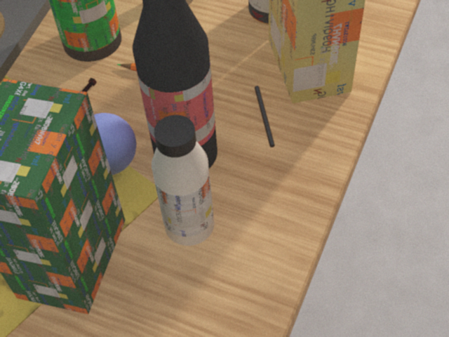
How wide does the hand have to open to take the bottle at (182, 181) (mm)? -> 42 millimeters
